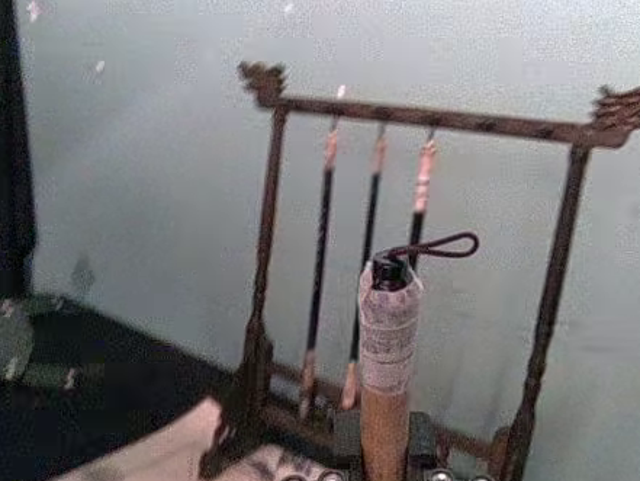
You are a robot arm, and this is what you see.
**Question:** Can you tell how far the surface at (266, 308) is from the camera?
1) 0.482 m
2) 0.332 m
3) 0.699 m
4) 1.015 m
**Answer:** 3) 0.699 m

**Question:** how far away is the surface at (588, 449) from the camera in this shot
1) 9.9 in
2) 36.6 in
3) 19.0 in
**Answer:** 3) 19.0 in

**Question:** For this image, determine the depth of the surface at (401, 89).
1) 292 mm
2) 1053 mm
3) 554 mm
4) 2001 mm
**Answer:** 3) 554 mm

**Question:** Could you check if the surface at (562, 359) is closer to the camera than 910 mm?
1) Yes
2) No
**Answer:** 1) Yes

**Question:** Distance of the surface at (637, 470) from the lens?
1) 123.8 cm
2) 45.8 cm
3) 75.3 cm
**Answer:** 2) 45.8 cm

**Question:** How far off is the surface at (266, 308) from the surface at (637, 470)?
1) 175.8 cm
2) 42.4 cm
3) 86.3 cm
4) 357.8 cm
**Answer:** 2) 42.4 cm

